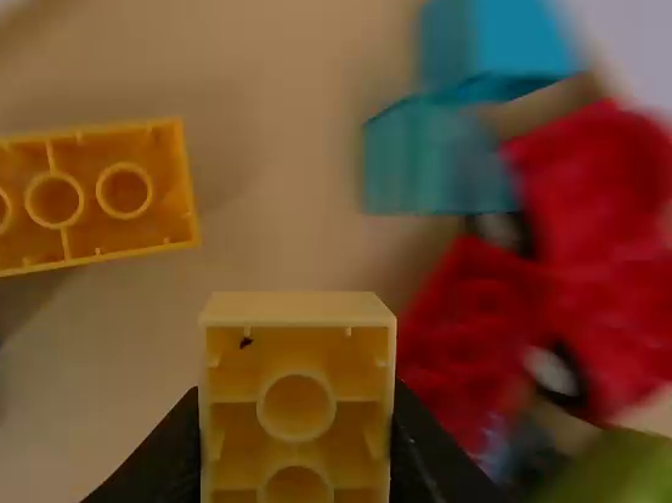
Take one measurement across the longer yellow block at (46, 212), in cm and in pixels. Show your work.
Physical span ≈ 3.3 cm
Opposite edges: (38, 136), (53, 269)
Apparent span = √((53 - 38)² + (269 - 136)²) = 134 px
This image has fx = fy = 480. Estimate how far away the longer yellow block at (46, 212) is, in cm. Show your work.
Depth = focal length · physical span / apparent span = 480 · 3.3 / 134 = 11.8 cm
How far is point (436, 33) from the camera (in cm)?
14.6
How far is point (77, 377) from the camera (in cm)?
14.2
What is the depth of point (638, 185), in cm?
14.4
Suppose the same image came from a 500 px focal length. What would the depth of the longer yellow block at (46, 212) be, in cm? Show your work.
Depth = focal length · physical span / apparent span = 500 · 3.3 / 134 = 12.3 cm
